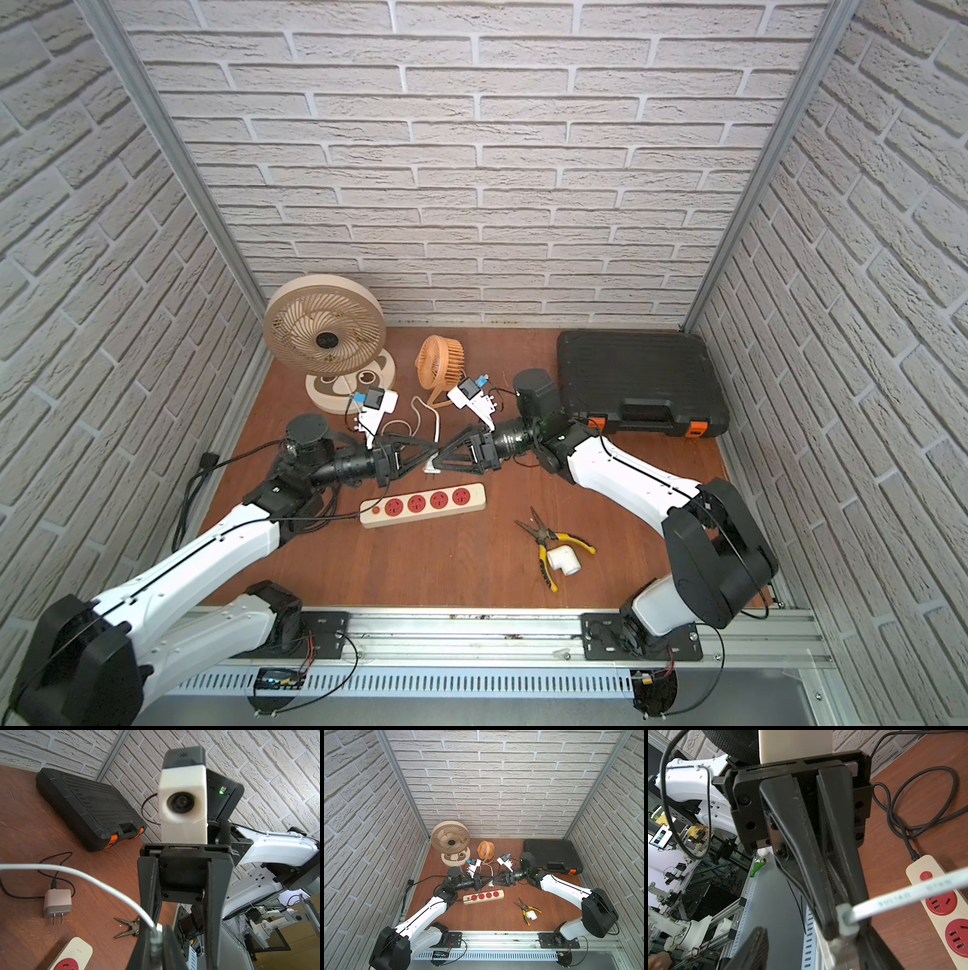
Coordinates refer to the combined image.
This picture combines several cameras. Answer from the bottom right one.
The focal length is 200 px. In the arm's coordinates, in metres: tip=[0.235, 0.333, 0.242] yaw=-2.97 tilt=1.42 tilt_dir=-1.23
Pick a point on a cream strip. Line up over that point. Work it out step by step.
Cream strip: pixel (940, 927)
Spot straight below the gripper: (826, 943)
Offset right in the picture ≈ -0.007 m, ignoring height (the point only appears right of the landing spot because of the viewpoint)
Offset up in the picture ≈ 0.072 m
Picture right, in the arm's axes = (cos(yaw), sin(yaw)) = (cos(-2.97), sin(-2.97)) = (-0.985, -0.171)
Picture up, in the arm's axes = (-sin(yaw), cos(yaw)) = (0.171, -0.985)
Move = offset right × picture right + offset up × picture up = -0.007 × (-0.985, -0.171) + 0.072 × (0.171, -0.985) = (0.019, -0.070) m
New position = tip + move = (0.235, 0.333) + (0.019, -0.070) = (0.254, 0.263) m
Distance to move = √(0.019² + (-0.070)²) = 0.073 m
Lined up to begin with (within 0.02 m)? 0.073 ≥ 0.02, so no
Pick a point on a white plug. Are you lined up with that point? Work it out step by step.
White plug: pixel (839, 952)
Spot straight below the gripper: (826, 943)
Offset right in the picture ≈ 0.006 m
Offset up in the picture ≈ -0.005 m
Picture right, in the arm's axes = (cos(yaw), sin(yaw)) = (cos(-2.97), sin(-2.97)) = (-0.985, -0.171)
Picture up, in the arm's axes = (-sin(yaw), cos(yaw)) = (0.171, -0.985)
Move = offset right × picture right + offset up × picture up = 0.006 × (-0.985, -0.171) + (-0.005) × (0.171, -0.985) = (-0.007, 0.004) m
New position = tip + move = (0.235, 0.333) + (-0.007, 0.004) = (0.228, 0.337) m
Distance to move = √((-0.007)² + 0.004²) = 0.008 m
Lined up (within 0.02 m)? 0.008 < 0.02, so yes
